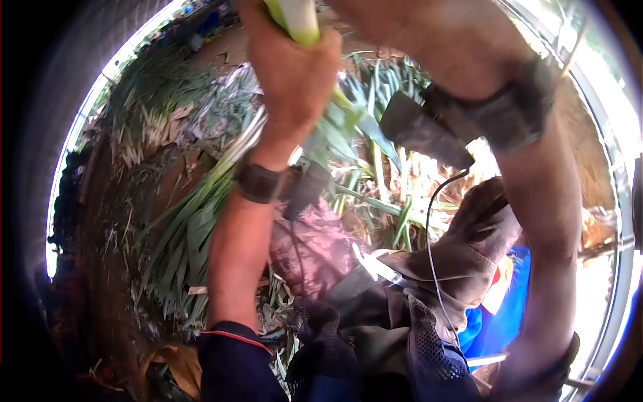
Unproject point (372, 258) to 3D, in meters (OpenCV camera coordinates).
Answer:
(0.082, 0.121, 0.449)

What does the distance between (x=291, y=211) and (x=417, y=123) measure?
0.170 metres

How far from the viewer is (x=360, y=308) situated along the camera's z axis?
41.1cm

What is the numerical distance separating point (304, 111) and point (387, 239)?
0.700 m

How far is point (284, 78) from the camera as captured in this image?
0.434ft

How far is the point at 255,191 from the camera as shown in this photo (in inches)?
7.22

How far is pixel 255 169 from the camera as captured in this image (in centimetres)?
17.6

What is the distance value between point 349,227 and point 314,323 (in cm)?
43.8

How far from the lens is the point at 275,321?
2.514ft

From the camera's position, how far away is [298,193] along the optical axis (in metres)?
0.217

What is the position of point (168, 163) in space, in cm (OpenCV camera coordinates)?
(-130.7, -32.1, 118.9)

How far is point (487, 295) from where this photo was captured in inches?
22.46

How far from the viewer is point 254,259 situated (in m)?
0.238

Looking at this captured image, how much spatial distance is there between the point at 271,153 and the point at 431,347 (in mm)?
328

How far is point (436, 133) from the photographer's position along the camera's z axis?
0.100m

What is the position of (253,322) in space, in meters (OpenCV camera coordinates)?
(-0.110, 0.156, 0.226)

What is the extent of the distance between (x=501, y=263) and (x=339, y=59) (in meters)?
0.874
